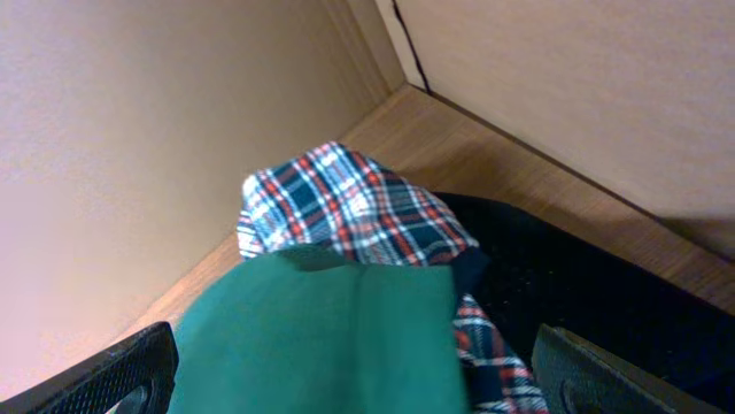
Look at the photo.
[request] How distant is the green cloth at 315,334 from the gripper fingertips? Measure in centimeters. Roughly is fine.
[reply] 6 centimeters
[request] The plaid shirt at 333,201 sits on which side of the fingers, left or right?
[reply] left
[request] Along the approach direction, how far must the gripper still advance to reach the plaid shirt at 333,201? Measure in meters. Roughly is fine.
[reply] 0.20 meters
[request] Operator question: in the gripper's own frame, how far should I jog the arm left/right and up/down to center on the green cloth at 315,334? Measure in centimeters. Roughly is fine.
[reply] 2 centimeters to the left, then 4 centimeters down
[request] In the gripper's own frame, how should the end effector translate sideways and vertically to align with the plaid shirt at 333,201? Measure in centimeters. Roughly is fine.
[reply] 2 centimeters to the left, then 5 centimeters down
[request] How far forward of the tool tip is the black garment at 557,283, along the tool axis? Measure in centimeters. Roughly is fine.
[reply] 15 centimeters
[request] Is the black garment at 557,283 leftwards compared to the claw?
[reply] no
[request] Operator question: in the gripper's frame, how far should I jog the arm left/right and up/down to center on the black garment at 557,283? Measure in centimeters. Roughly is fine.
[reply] 14 centimeters to the right, then 9 centimeters down
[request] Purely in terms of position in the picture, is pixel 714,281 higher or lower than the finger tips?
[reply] higher
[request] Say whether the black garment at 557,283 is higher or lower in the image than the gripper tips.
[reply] higher
